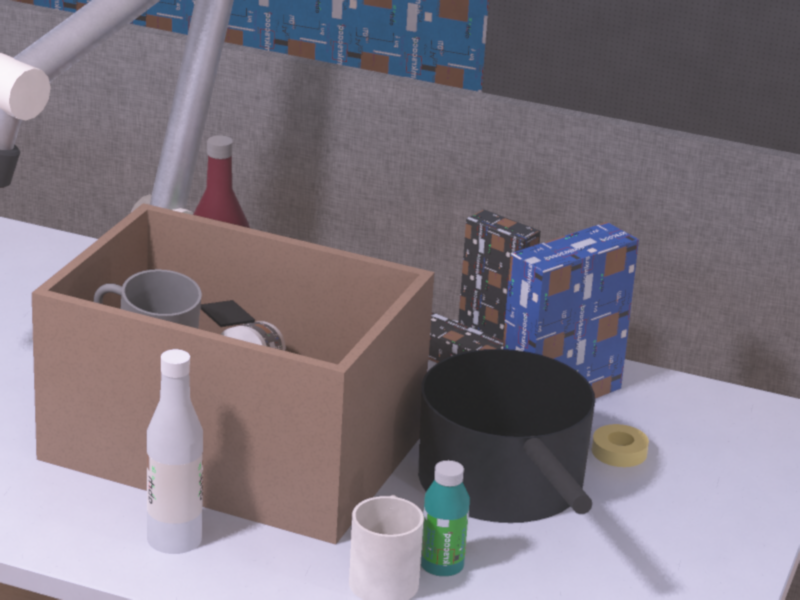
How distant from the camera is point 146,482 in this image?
2459mm

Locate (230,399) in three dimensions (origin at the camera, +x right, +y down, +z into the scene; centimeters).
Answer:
(-18.5, 10.9, 236.1)

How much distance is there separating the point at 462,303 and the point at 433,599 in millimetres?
579

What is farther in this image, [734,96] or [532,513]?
[734,96]

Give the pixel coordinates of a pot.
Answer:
(511,409)

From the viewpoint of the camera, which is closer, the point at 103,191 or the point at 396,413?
the point at 396,413

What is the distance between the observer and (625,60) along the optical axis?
424.5 cm

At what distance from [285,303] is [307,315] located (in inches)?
1.20

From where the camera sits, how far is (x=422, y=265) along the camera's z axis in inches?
121.58

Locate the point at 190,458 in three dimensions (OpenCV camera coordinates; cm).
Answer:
(-22.3, 16.9, 230.8)

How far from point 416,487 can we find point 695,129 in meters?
1.923

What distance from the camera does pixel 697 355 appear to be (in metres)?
2.992

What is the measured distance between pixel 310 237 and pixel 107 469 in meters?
0.749

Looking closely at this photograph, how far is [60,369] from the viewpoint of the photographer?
2436 millimetres

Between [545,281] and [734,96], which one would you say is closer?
[545,281]

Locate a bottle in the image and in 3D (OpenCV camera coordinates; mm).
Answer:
(174, 462), at (-240, 173, 2303)

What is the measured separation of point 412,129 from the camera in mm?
2999

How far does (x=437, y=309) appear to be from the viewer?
311.1 cm

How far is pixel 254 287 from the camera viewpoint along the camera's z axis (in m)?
2.593
